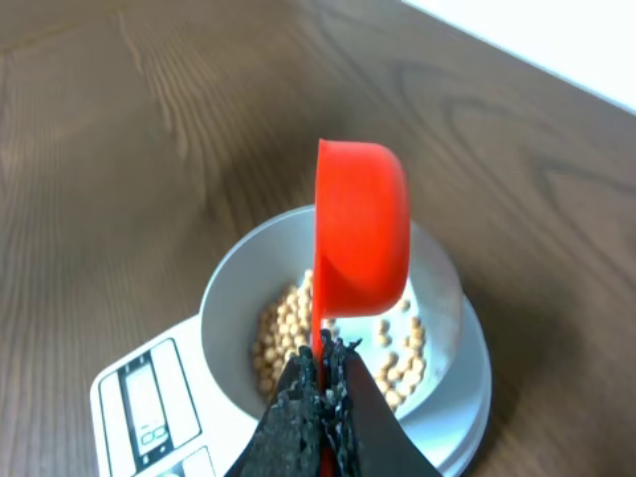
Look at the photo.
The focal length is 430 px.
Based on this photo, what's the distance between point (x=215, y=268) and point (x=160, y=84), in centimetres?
33.0 centimetres or so.
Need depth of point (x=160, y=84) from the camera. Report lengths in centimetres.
54.5 centimetres from the camera.
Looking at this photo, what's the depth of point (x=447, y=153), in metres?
0.370 metres from the camera.
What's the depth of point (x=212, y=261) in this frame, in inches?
I'd estimate 13.2 inches.
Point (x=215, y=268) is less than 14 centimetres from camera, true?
No.
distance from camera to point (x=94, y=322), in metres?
Roughly 0.317 metres.
